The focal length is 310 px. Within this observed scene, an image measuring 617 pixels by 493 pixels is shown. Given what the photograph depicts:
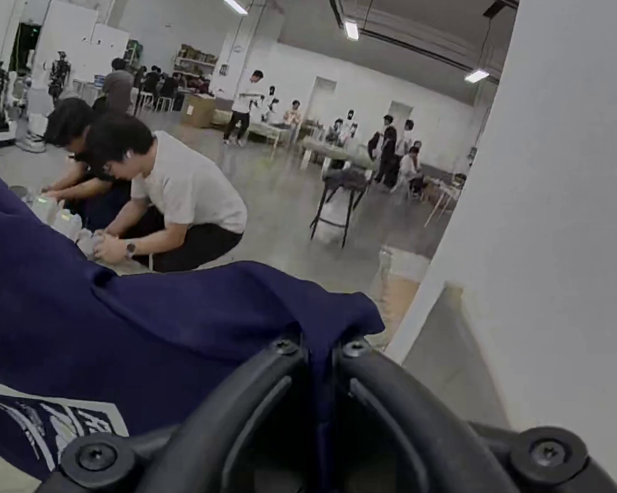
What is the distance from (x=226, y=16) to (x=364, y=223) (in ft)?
21.551

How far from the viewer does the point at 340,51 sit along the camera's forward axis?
6410 mm

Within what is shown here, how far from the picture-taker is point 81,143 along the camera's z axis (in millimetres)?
1169

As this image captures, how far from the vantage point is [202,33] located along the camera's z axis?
6.559 m

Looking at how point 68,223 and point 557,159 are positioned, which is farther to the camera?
point 68,223

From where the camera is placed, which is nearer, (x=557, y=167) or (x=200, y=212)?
(x=557, y=167)

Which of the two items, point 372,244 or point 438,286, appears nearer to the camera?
point 438,286

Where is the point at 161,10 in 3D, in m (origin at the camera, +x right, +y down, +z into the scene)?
(-4.289, -6.334, 6.372)

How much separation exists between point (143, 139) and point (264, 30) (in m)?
7.221

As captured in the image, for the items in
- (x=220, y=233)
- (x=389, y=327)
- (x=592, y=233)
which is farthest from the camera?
(x=389, y=327)

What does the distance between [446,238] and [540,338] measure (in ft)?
2.764

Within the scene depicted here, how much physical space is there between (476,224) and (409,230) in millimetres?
3677

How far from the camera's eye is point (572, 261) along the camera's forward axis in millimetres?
441

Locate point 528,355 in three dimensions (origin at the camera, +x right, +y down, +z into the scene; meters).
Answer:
(0.412, 0.230, 0.487)

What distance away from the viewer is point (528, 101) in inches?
29.75

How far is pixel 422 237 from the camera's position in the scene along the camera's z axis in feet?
14.255

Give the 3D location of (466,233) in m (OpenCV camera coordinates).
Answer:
(0.580, -0.033, 1.060)

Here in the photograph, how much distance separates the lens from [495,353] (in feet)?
1.997

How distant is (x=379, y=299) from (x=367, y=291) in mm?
140

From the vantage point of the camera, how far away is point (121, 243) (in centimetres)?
107.2

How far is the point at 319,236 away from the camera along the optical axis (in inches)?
129.07

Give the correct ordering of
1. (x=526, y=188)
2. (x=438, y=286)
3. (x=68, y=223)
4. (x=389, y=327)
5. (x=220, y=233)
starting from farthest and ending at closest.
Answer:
(x=389, y=327) → (x=220, y=233) → (x=438, y=286) → (x=68, y=223) → (x=526, y=188)

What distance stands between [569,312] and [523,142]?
58.4cm
